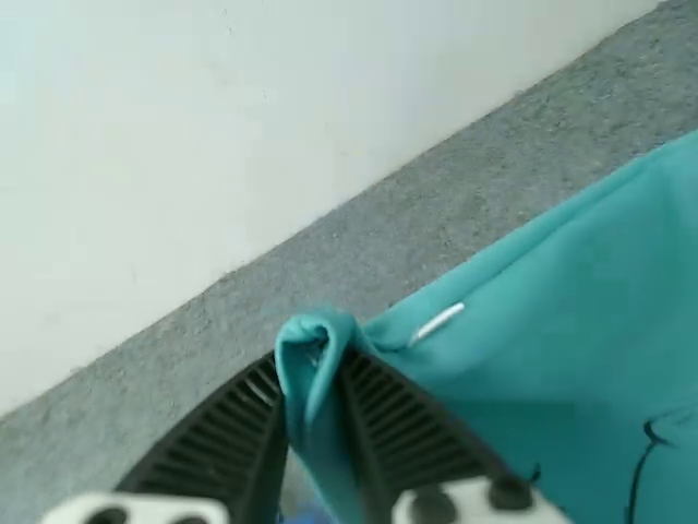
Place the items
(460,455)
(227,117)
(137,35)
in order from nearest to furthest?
1. (460,455)
2. (137,35)
3. (227,117)

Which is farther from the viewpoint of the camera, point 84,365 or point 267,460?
point 84,365

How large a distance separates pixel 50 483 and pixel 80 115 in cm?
30.6

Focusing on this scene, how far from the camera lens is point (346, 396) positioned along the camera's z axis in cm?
11.1

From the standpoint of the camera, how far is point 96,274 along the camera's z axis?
450 mm

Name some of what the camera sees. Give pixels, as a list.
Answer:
- teal shirt [567,361]

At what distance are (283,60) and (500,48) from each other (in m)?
0.191

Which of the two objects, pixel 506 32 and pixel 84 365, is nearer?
pixel 506 32

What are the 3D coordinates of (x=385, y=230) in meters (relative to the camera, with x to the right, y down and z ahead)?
(0.033, -0.027, 0.422)

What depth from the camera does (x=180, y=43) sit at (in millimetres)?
359

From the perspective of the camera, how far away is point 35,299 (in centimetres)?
44.8

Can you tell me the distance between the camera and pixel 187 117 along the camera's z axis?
39.2 cm

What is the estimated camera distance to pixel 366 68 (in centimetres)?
41.0

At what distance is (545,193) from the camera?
1.225ft

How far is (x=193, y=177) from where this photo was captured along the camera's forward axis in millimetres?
423

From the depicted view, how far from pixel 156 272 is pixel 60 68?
0.619 ft

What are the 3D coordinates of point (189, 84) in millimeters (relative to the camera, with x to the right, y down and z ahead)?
(-121, -136, 378)

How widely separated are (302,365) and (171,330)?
0.382 m
